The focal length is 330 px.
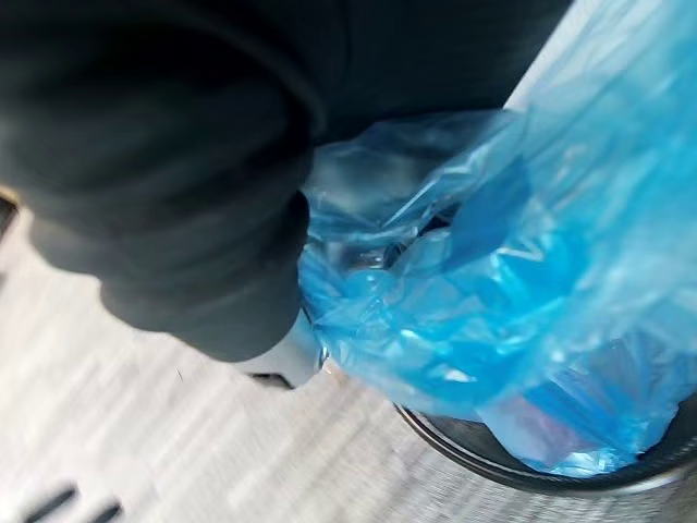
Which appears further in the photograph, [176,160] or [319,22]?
[176,160]

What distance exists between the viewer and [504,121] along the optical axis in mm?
115

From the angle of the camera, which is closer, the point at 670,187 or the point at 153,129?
the point at 153,129

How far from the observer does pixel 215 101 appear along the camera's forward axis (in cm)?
6.1

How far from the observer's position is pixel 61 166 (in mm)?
113

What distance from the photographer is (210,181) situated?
0.329 feet

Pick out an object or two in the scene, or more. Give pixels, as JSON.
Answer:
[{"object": "blue film", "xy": [491, 274]}]

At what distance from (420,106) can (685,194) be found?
4.68 inches

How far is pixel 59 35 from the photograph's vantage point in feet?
0.302

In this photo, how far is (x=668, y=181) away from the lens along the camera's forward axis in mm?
132

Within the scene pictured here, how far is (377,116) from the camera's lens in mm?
108

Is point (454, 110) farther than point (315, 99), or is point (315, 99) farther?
point (454, 110)

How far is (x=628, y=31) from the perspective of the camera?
0.368 feet

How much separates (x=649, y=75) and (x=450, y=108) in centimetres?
8.5

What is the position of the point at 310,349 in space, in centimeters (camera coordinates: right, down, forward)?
(-1.2, 3.0, 13.7)

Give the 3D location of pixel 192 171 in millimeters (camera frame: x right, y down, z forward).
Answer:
(-43, -31, 96)

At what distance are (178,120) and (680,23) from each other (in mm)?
159

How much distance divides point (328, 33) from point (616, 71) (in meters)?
0.136
